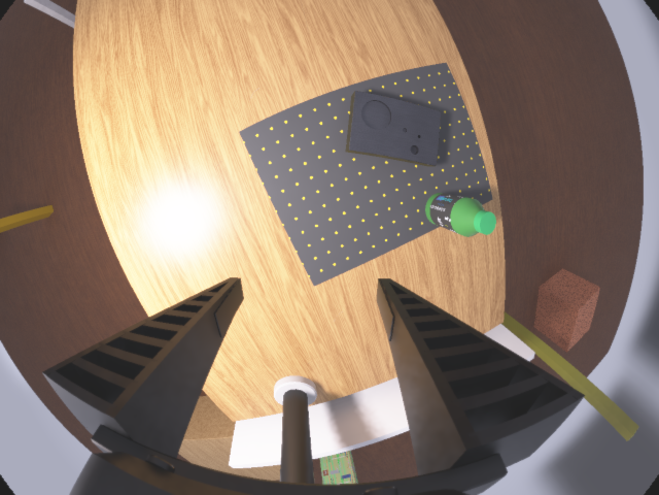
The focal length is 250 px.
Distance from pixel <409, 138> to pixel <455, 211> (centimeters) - 12.5 cm
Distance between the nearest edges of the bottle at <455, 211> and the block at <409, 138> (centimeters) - 4.7 cm
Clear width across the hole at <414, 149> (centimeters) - 1.4 cm
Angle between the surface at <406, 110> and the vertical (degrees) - 90°
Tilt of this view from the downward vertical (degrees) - 18°
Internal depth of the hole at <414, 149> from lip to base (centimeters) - 0.8 cm
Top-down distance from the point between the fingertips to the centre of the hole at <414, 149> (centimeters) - 19.0 cm
